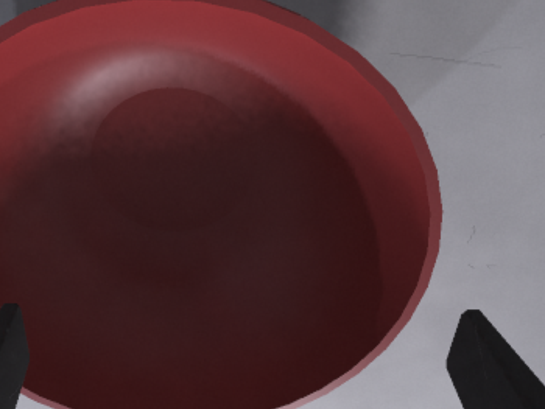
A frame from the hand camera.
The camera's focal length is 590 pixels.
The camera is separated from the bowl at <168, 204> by 8.1 in.
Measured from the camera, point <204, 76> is 7.1 in away.
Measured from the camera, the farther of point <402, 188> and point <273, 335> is point <273, 335>.
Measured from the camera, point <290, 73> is 6.7 in away.
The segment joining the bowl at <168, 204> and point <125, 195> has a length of 0.6 in.
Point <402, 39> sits 7.4 in from the camera.
